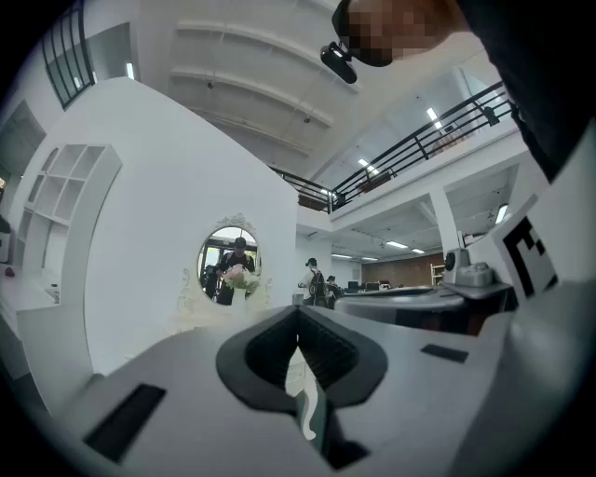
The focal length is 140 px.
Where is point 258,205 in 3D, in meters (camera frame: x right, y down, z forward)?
(-0.314, -0.262, 1.067)

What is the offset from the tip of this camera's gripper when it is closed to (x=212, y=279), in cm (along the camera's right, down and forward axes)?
(-55.9, 20.7, 69.7)

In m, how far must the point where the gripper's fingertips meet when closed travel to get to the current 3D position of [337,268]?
5.564

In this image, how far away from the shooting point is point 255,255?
97.4cm

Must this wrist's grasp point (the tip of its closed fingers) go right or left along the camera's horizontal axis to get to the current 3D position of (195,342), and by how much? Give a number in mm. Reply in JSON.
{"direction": "left", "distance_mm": 62}

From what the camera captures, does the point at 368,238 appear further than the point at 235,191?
Yes

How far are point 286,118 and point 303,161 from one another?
5.824ft

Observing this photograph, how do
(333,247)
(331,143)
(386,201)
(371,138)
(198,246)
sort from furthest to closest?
(333,247), (331,143), (371,138), (386,201), (198,246)

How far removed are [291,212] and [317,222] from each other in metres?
1.991

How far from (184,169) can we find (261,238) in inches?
32.09

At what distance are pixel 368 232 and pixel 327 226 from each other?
120.8 cm

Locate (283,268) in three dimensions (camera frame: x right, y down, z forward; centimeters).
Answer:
(-11.3, 23.1, 105.8)

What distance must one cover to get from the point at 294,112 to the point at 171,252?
4669 millimetres

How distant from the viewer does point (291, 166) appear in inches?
211.48

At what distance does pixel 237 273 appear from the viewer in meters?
0.791

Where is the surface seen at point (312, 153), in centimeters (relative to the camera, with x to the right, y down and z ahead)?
(52.4, -318.0, 473.9)

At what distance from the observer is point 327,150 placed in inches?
155.90

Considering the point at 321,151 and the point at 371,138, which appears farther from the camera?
the point at 321,151

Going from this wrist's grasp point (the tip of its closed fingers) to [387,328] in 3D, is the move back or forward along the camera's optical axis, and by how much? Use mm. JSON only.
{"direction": "back", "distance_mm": 45}

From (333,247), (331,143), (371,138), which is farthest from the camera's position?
(333,247)

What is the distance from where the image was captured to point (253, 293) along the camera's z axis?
2.957 feet

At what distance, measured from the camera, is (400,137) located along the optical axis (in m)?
2.673

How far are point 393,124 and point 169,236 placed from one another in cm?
448.0

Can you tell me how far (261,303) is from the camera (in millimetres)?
910

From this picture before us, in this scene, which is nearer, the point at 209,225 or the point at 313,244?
the point at 209,225

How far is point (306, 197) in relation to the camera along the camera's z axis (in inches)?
133.63

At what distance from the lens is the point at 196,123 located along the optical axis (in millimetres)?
929
